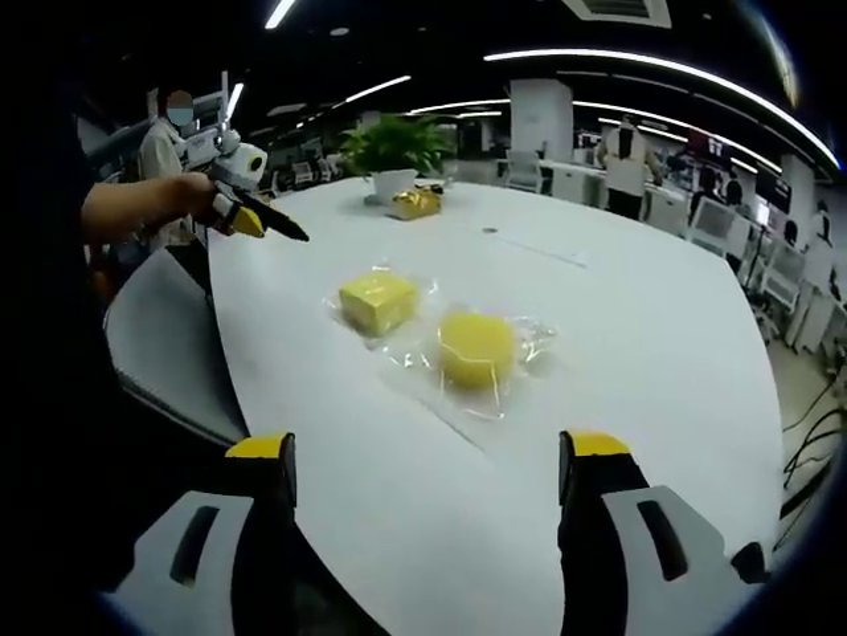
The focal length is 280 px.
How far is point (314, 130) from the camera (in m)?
4.38
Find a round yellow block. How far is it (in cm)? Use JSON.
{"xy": [474, 343], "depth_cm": 25.9}
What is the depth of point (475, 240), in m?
0.59
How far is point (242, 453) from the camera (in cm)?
7.5
